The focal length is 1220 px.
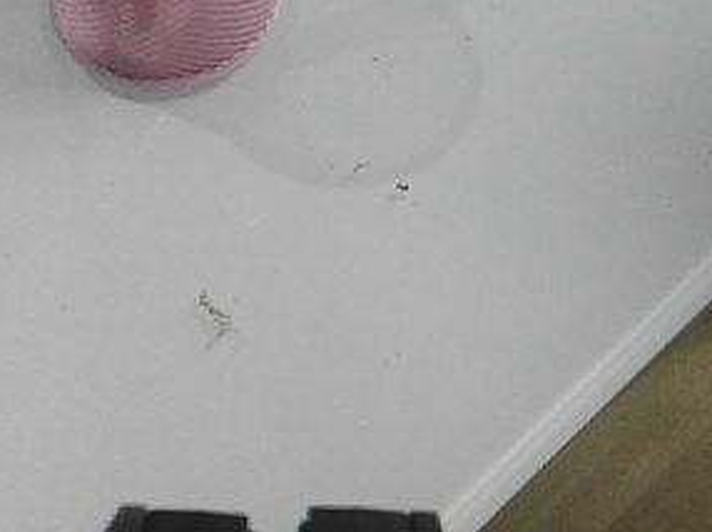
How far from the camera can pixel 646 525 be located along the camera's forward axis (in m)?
1.143

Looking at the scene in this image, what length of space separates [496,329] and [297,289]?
63mm

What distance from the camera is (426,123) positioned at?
0.413 meters

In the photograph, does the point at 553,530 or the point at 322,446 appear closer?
the point at 322,446

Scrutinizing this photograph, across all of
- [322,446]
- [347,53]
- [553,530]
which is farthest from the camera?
[553,530]

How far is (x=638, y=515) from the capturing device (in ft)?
3.761

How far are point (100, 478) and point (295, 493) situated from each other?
0.186ft

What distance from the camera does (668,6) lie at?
1.440 ft

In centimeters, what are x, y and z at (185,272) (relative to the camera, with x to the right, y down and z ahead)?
(-5.4, 0.2, 38.3)

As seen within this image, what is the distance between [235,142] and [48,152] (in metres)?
0.062

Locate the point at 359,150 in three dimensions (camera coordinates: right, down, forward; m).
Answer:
(0.001, -0.038, 0.407)

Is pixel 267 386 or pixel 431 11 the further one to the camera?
pixel 431 11

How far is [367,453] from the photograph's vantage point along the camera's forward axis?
0.356 meters

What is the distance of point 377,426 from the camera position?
0.360m

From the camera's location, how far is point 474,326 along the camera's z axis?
37.7 centimetres

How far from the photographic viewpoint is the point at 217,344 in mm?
371

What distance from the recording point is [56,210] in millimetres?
392

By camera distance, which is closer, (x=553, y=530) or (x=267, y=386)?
(x=267, y=386)

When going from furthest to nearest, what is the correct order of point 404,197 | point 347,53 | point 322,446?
1. point 347,53
2. point 404,197
3. point 322,446

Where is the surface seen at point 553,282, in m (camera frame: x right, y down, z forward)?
(0.061, 0.005, 0.385)

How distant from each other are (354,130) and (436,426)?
10.8cm

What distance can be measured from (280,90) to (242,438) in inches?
4.98

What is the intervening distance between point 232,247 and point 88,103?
0.249ft
